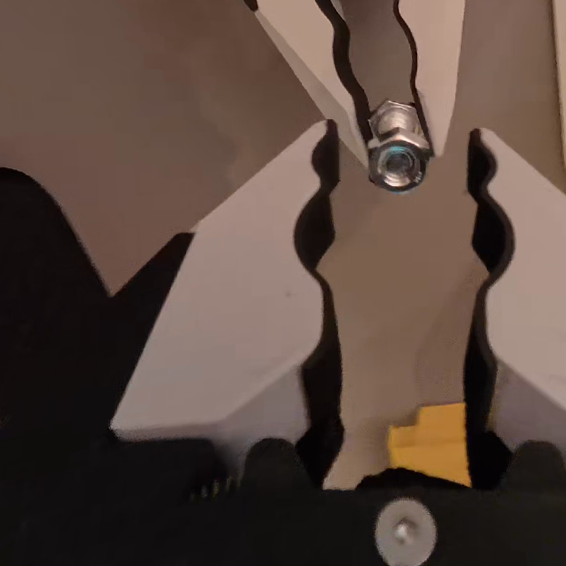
Query: What distance is the nut at 388,121 from the camera at? Report lengths in m. Digits only.
Result: 0.151
Query: How long would a straight line from pixel 85,318 to the nut at 388,121 be? Report lengths in m. Digits only.
Result: 0.315
Query: Of pixel 40,1 and pixel 99,361, is the latter farther from the camera? (yes/no)
Result: No
Query: Could you check which is nearer to the camera, pixel 129,42 or pixel 56,350?
Result: pixel 129,42
Query: hey which is further back, pixel 553,72 or pixel 85,318
Result: pixel 85,318
Query: If I'm looking through this camera, how far away is pixel 352,250? Report lengths in m. Digits only.
Result: 0.360
Query: What's the 3D distance pixel 352,250 to pixel 56,350? Report lengths in m. Digits only.
Result: 0.220
